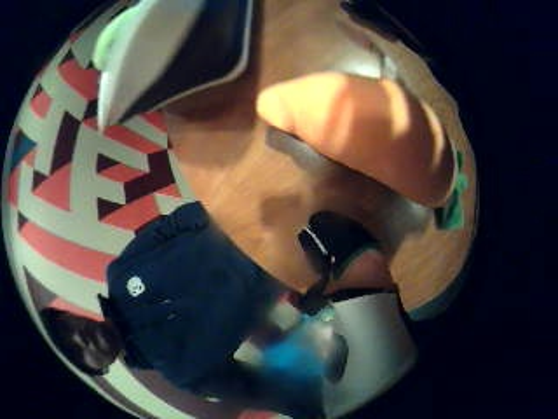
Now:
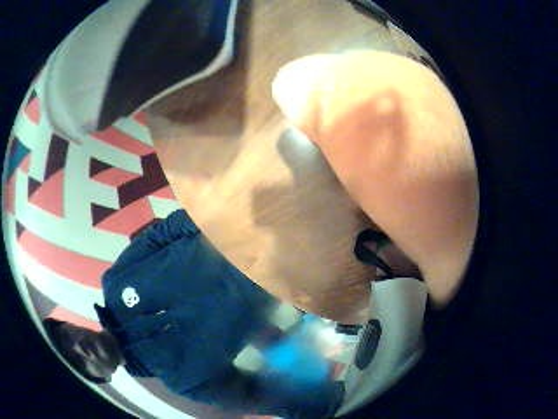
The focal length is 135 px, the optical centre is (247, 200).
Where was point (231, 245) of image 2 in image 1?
[240, 228]
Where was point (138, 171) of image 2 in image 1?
[145, 169]
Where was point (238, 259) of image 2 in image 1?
[246, 242]
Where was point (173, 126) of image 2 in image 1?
[188, 123]
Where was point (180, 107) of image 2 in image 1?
[195, 106]
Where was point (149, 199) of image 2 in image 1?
[154, 196]
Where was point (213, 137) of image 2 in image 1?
[227, 132]
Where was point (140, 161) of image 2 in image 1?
[147, 159]
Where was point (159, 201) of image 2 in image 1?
[164, 198]
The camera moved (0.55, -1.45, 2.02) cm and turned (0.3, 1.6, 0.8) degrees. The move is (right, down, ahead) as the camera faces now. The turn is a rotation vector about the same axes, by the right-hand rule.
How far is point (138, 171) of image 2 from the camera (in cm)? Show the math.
In image 1: (145, 169)
Lens distortion: too large to triangulate
Estimated depth ≈ 114.2 cm
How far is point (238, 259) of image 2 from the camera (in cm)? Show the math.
In image 1: (246, 242)
Lens distortion: small
Corrected for the turn = (246, 242) rotated by (-0.3, -1.6, -0.8) degrees = (243, 243)
Disparity in y = 243 - 259 = -16 px
Pixels from centre = 243 - 200 = 43 px
Depth = (focal length × move down - pixels from centre × move ahead) / disparity = (135 × (-1.45) - 43 × 2.02) / (-16) = (-195.75 - 86.86) / (-16) = -282.61 / (-16) = 17.7 cm
